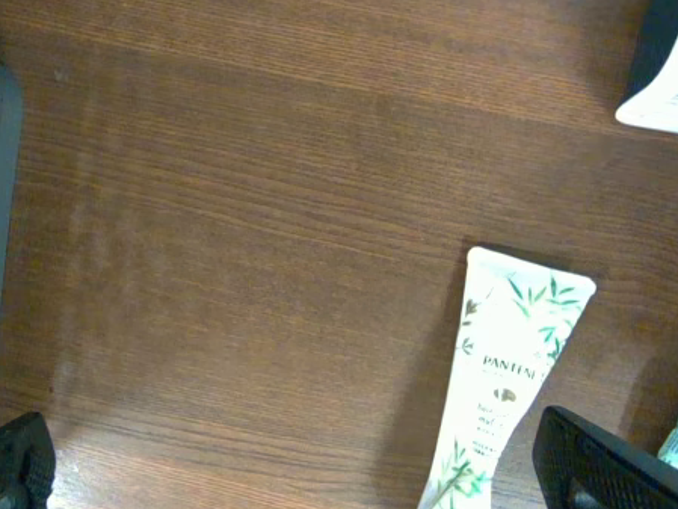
- the tube located at [526, 299] side relative to gripper (left/right): Right.
- estimated depth of the tube located at [526, 299]: 295 mm.
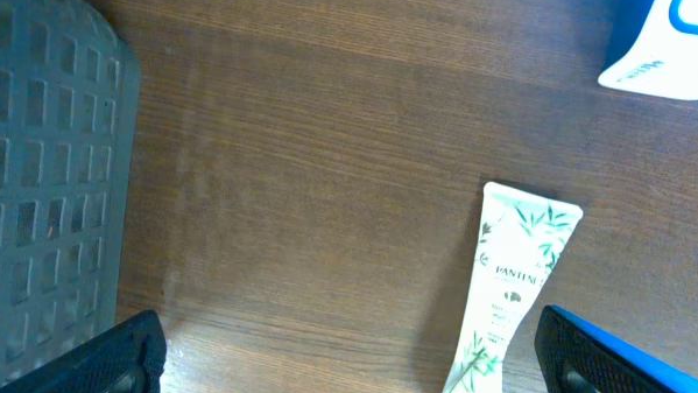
- the tube located at [529, 223] side relative to gripper (left/right): Right.
- estimated depth of the tube located at [529, 223]: 295 mm.
